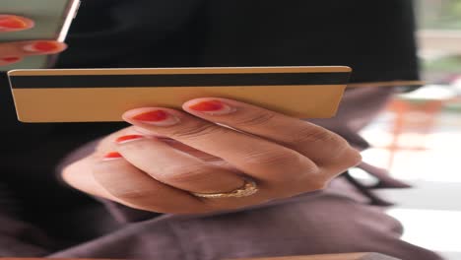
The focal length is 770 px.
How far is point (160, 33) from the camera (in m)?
0.214
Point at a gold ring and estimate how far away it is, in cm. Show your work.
Pixel: (234, 193)
Edge pixels: (193, 194), (257, 187)
Size in pixels = √((257 - 193)² + (194 - 187)²) = 64 px
True size ≈ 1.8 cm
Depth = focal length · true size / size in pixels = 770 · 1.8 / 64 = 21.7 cm
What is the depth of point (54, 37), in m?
0.207
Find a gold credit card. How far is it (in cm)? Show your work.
Pixel: (173, 90)
Edge pixels: (14, 93), (345, 87)
Size in pixels = √((345 - 14)² + (93 - 87)²) = 331 px
True size ≈ 8.1 cm
Depth = focal length · true size / size in pixels = 770 · 8.1 / 331 = 18.8 cm
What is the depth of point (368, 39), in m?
0.216
